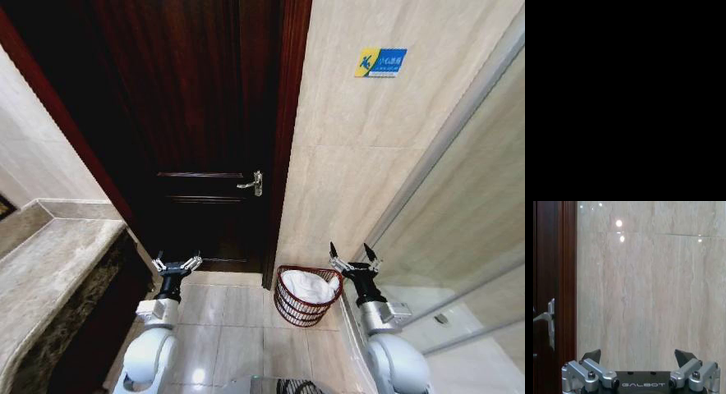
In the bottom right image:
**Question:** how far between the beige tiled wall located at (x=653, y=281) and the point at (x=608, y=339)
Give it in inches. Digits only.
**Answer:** 7.9

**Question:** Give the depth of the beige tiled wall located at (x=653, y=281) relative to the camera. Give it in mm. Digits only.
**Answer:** 491

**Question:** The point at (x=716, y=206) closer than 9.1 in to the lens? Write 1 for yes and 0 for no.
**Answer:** 0

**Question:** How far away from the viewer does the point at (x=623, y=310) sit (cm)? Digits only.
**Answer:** 49.5

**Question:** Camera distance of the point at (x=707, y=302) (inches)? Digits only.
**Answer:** 19.3

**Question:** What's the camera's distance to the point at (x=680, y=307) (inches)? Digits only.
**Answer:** 19.4

